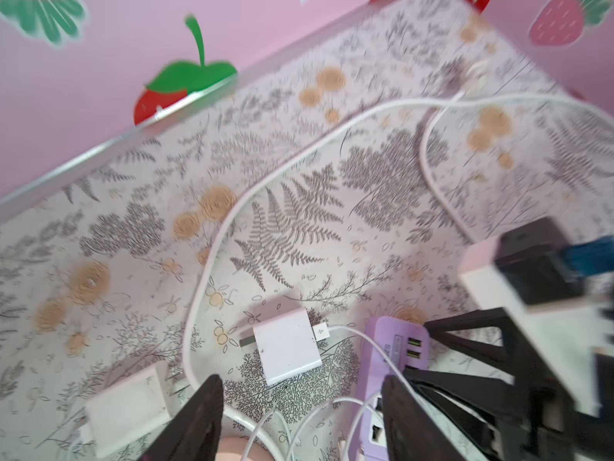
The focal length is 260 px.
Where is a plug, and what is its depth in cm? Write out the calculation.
Position in the image: (286, 346)
Endpoints: (260, 356), (314, 335)
Apparent span = √((314 − 260)² + (356 − 335)²) = 58 px
True span ≈ 5.0 cm
Distance = focal length × true span ÷ apparent span = 260 × 5.0 ÷ 58 = 22.4 cm
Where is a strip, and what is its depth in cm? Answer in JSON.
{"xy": [394, 346], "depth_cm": 22.7}
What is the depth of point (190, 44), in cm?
29.2
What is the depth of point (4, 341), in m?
0.243
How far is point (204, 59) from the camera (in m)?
0.314
